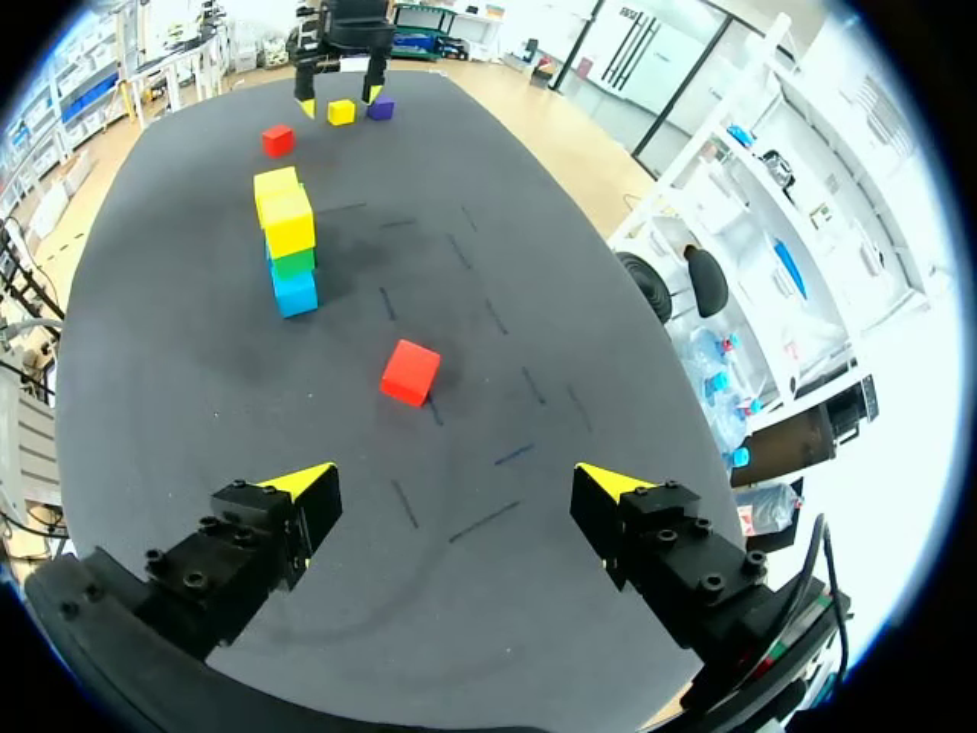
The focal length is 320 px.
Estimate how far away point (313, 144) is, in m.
0.315
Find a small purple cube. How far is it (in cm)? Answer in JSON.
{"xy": [382, 110], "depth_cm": 36.0}
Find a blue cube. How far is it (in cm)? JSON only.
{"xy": [296, 297], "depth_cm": 20.8}
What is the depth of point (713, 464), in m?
0.285
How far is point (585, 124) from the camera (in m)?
2.452
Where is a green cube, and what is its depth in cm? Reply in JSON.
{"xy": [290, 266], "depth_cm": 18.6}
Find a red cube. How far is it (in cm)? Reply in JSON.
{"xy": [412, 367], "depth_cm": 20.4}
